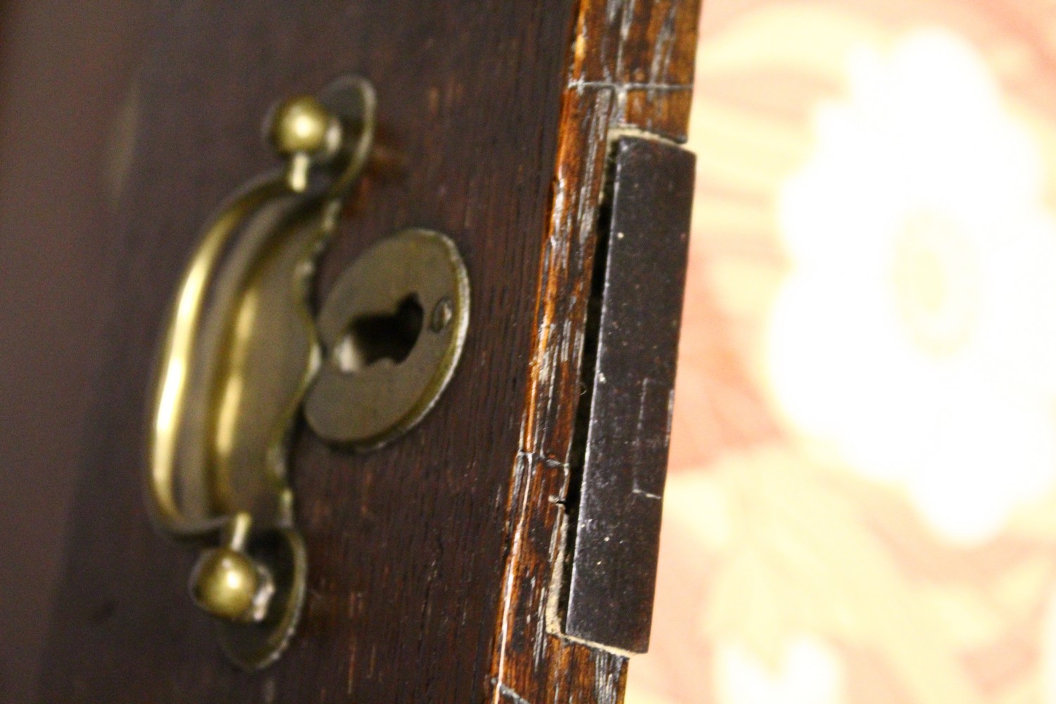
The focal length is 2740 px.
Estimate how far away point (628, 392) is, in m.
0.35
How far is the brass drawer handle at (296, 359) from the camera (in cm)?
38.9
